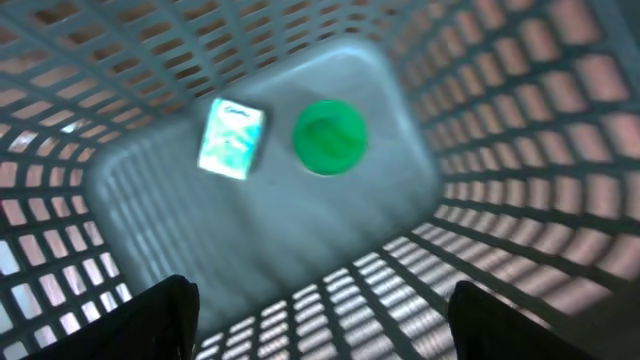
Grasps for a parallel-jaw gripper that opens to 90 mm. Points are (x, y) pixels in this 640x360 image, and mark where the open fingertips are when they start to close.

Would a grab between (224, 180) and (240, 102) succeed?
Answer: No

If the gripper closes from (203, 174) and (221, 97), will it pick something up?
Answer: No

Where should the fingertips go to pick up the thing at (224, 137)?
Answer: [[188, 147], [264, 181]]

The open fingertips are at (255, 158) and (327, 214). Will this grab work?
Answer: No

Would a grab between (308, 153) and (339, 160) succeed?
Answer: No

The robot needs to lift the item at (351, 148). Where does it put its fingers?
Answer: [[289, 113], [361, 169]]

